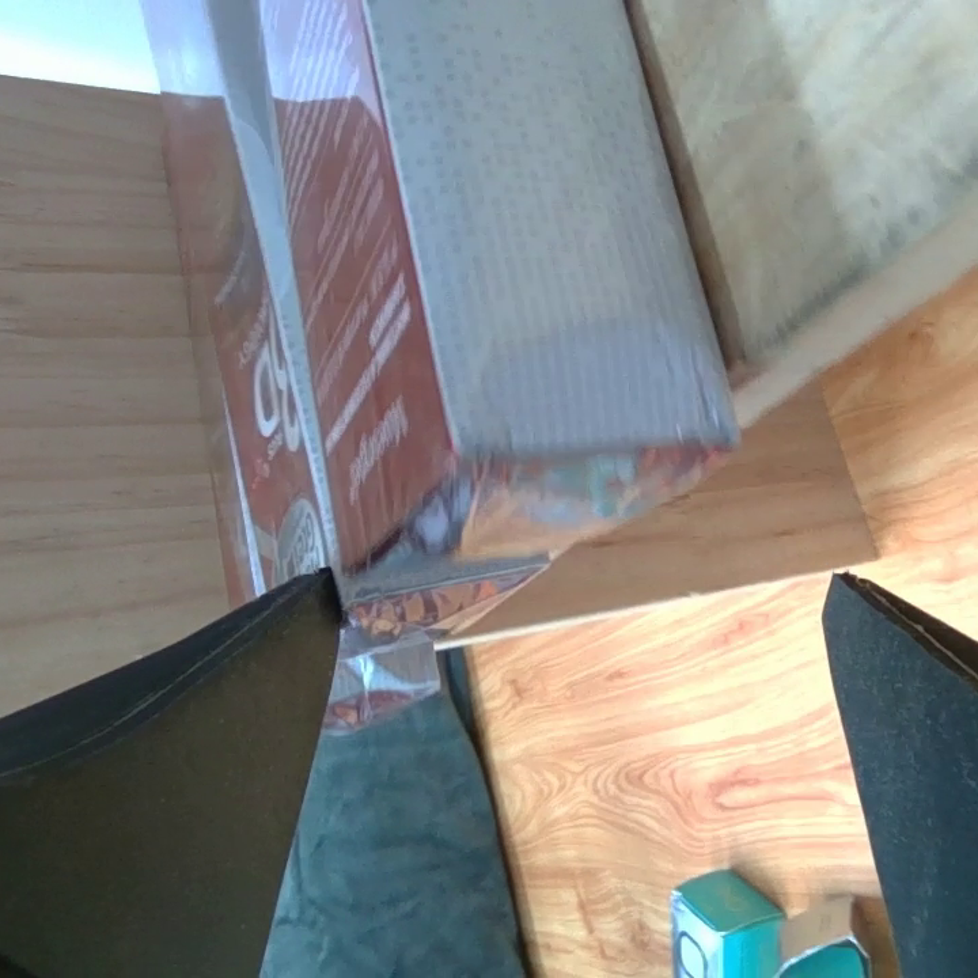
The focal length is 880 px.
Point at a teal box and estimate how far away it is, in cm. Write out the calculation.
Location: (724, 914)
Edge pixels: (671, 923), (780, 923)
Size in pixels = 780 - 671 = 109 px
Actual size ≈ 5.7 cm
Depth = focal length × actual size / size in pixels = 880 × 5.7 / 109 = 46.0 cm
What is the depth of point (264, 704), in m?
0.11
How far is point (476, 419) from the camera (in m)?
0.09
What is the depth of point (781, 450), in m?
0.36
